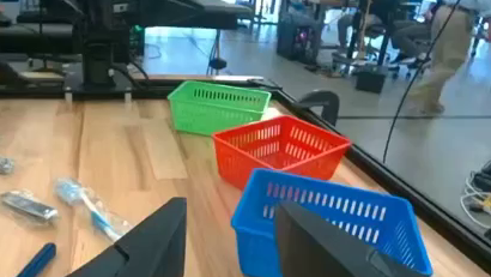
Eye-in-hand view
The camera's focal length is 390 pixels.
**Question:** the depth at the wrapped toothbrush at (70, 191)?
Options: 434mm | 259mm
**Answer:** 434mm

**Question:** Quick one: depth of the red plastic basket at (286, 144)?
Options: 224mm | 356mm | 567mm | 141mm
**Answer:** 567mm

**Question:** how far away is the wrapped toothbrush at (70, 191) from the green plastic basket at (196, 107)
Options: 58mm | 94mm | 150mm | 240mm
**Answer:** 240mm

